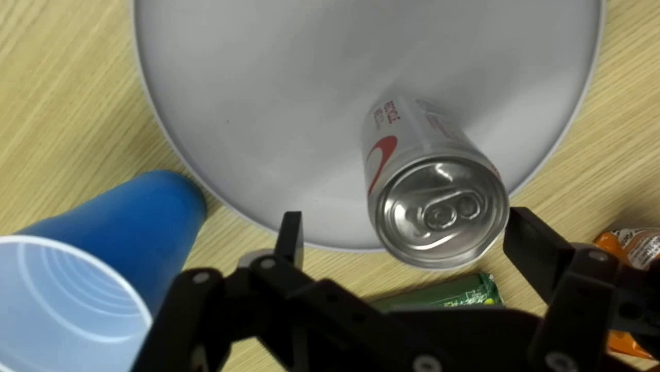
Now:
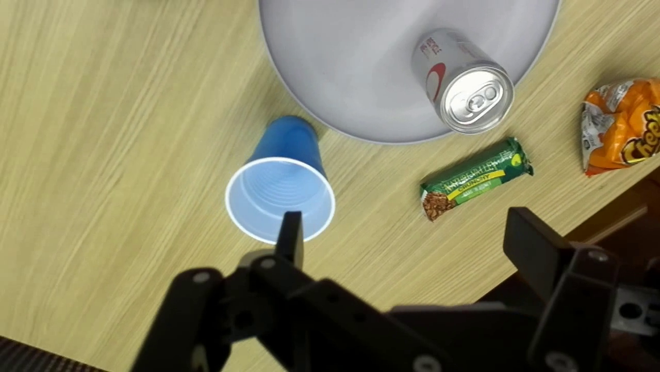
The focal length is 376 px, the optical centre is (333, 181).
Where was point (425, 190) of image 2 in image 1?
hidden
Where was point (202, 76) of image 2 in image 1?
[44, 83]
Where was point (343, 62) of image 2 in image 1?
[258, 111]
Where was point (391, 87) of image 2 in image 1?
[324, 163]
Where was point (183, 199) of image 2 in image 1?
out of view
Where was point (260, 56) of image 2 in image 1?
[136, 77]
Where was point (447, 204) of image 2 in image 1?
hidden
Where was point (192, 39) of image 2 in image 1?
[36, 24]
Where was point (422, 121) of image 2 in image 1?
[361, 222]
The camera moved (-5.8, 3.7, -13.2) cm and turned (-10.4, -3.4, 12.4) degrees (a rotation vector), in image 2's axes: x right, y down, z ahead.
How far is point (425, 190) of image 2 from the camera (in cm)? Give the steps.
Match in image 1: hidden, so can't triangulate
Depth by eye ≈ 42.5 cm
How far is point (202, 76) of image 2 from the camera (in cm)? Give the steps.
Match in image 1: (44, 83)
Lens distortion: small
Without the rotation = (44, 83) rotated by (10.4, 3.4, -12.4) degrees = (44, 77)
Parallax in x = 44 - 202 = -158 px
Pixels from centre = 44 - 333 = -289 px
Depth = (focal length * move right - pixels from centre * move ahead) / parallax = (376 * (-5.8) - (-289) * (-13.2)) / (-158) = (-2180.8 - 3814.8) / (-158) = -5995.6 / (-158) = 37.9 cm
